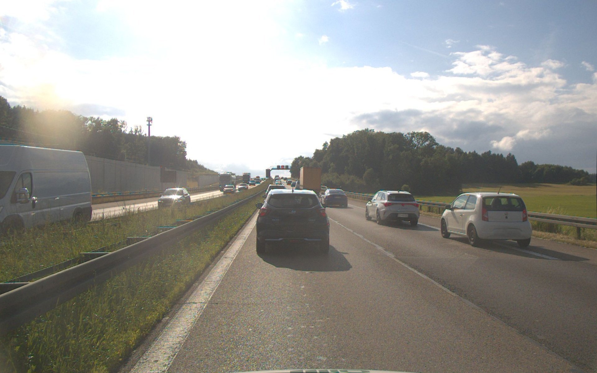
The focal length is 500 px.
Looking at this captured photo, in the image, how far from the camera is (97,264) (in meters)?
5.46

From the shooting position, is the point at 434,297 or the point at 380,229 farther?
the point at 380,229

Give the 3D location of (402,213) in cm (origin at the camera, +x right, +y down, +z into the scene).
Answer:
(415, 120, 2114)

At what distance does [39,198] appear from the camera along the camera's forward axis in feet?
45.5

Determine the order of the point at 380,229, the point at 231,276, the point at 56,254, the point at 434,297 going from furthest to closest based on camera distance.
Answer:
1. the point at 380,229
2. the point at 231,276
3. the point at 434,297
4. the point at 56,254

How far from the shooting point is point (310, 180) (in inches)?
2788

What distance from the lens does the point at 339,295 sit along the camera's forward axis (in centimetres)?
717

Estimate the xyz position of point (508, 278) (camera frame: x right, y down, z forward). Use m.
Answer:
(3.58, 1.58, 8.74)

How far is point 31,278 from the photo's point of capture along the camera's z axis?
191 inches

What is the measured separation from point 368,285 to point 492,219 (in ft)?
23.3

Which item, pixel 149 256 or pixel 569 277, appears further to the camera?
pixel 569 277

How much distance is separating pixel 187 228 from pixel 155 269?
3480mm

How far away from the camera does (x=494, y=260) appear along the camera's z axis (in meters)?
11.0

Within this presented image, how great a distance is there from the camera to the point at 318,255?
11575 mm

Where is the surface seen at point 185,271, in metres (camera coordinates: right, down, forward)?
(-1.94, 1.39, 8.30)

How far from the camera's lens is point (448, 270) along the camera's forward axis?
9.40 meters

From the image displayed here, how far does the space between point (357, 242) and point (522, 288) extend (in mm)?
6746

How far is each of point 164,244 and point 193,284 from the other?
3.37 feet

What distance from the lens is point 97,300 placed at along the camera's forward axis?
545cm

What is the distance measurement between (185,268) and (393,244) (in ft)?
23.5

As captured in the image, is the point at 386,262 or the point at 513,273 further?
the point at 386,262

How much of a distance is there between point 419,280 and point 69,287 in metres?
5.59

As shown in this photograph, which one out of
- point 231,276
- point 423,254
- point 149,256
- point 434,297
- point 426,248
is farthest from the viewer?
point 426,248
